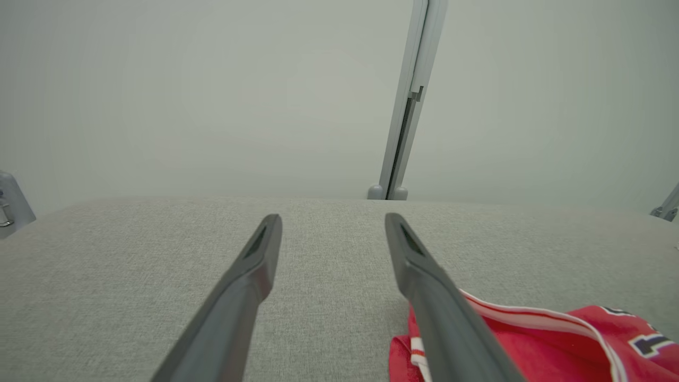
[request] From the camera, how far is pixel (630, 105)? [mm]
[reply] 684 millimeters
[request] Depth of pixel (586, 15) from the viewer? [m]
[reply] 0.56 meters
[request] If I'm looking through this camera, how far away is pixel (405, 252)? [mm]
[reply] 83 millimeters
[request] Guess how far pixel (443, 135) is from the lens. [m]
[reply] 0.69 meters
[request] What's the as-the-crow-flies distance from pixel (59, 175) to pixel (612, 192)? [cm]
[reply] 167 centimeters
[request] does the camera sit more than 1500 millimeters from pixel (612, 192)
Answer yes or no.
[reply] No
